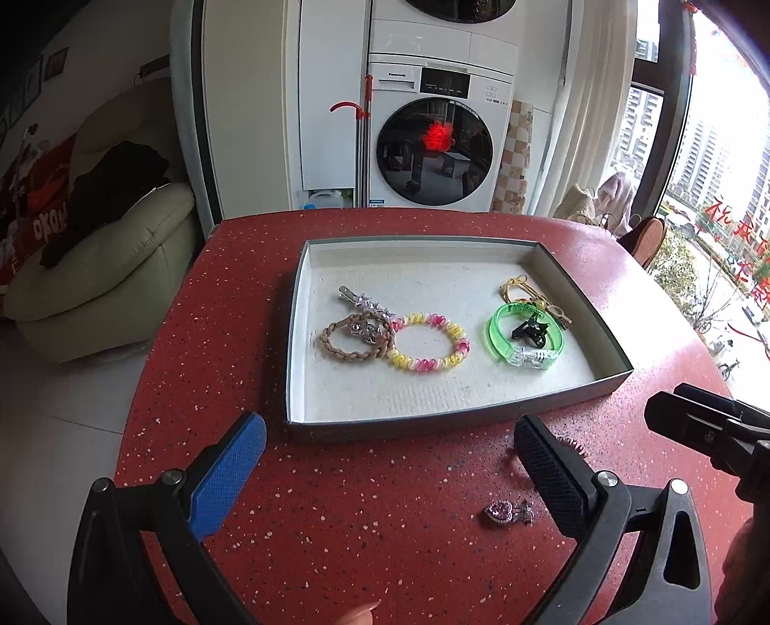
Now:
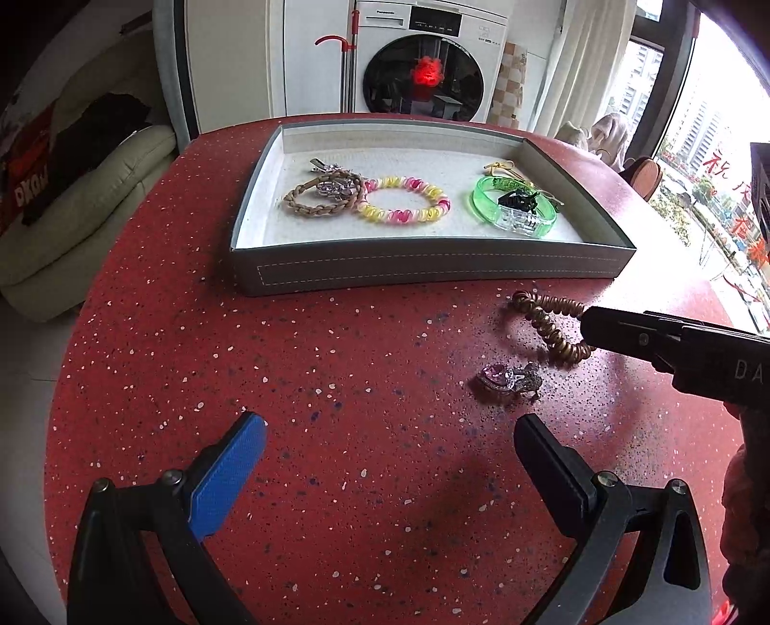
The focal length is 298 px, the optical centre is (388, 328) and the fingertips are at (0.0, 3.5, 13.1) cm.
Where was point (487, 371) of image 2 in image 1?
[492, 509]
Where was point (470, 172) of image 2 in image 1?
[487, 293]
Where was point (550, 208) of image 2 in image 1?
[559, 334]
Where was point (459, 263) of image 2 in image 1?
[475, 418]
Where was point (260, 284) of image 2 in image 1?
[311, 440]
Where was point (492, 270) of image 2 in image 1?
[502, 418]
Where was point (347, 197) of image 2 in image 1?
[378, 342]
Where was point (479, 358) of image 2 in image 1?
[487, 495]
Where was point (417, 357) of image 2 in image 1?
[440, 499]
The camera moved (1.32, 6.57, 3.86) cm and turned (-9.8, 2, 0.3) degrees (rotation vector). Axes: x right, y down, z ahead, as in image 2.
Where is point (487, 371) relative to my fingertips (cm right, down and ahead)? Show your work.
Match in image 1: (492, 509)
Lens distortion: too large to triangulate
Depth by eye ≈ 13.6 cm
Right of the camera ≈ 4.8 cm
Down from the camera ≈ 2.1 cm
Offset = (right, down, depth) - fingertips = (4.8, 2.1, 13.6) - (0.0, 3.5, 13.1) = (4.8, -1.4, 0.5) cm
Between the fingers? maybe
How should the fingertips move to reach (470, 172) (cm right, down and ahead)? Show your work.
Match in image 1: (487, 293)
Lens distortion: too large to triangulate
Depth by eye ≈ 26.2 cm
Right of the camera ≈ 8.3 cm
Down from the camera ≈ -15.7 cm
Offset = (right, down, depth) - fingertips = (8.3, -15.7, 26.2) - (0.0, 3.5, 13.1) = (8.3, -19.2, 13.1) cm
Between the fingers? no
